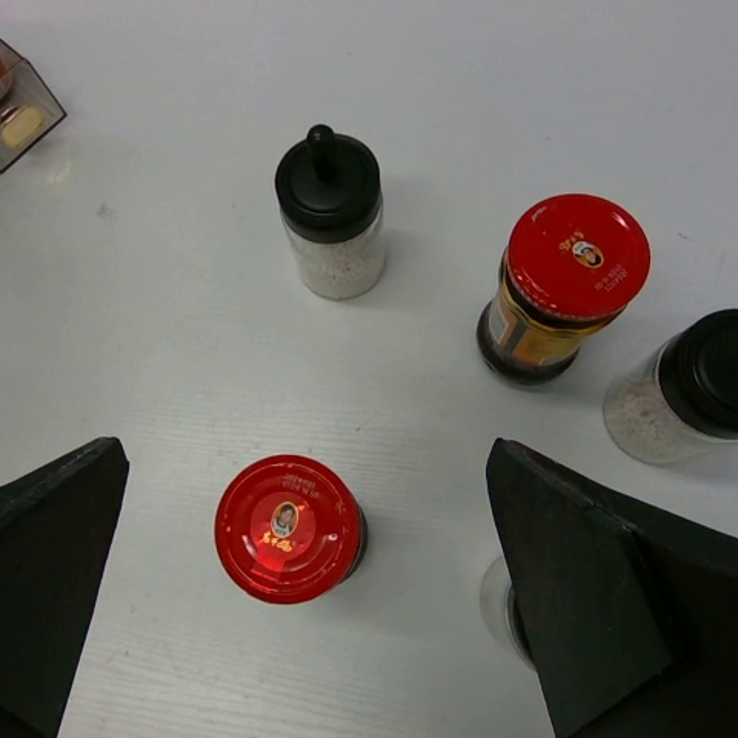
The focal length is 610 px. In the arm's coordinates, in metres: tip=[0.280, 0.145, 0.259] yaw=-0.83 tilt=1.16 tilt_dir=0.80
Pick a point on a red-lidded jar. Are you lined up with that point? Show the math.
Red-lidded jar: pixel (292, 537)
Where the gripper would land, going straight down: (344, 498)
Gap right in the image ≈ -0.023 m
Gap up in the image ≈ -0.017 m
Image right, in the arm's axes = (cos(yaw), sin(yaw)) = (cos(-0.83), sin(-0.83)) = (0.675, -0.738)
Image up, in the arm's axes = (-sin(yaw), cos(yaw)) = (0.738, 0.675)
Move = gap right * image right + gap up * image up = -0.023 * (0.675, -0.738) + (-0.017) * (0.738, 0.675) = (-0.028, 0.005) m
Goal = tip + move = (0.280, 0.145) + (-0.028, 0.005) = (0.252, 0.150) m
Distance to move = sqrt((-0.028)^2 + 0.005^2) = 0.028 m
Lined up (within 0.02 m)? 0.028 >= 0.02, so no
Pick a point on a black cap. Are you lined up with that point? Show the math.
Black cap: pixel (329, 192)
Where the gripper would land, going straight down: (344, 498)
Gap right in the image ≈ -0.007 m
Gap up in the image ≈ 0.172 m
Image right, in the arm's axes = (cos(yaw), sin(yaw)) = (cos(-0.83), sin(-0.83)) = (0.675, -0.738)
Image up, in the arm's axes = (-sin(yaw), cos(yaw)) = (0.738, 0.675)
Move = gap right * image right + gap up * image up = -0.007 * (0.675, -0.738) + 0.172 * (0.738, 0.675) = (0.122, 0.121) m
Goal = tip + move = (0.280, 0.145) + (0.122, 0.121) = (0.402, 0.266) m
Distance to move = sqrt(0.122^2 + 0.121^2) = 0.172 m
Lined up (within 0.02 m)? 0.172 >= 0.02, so no
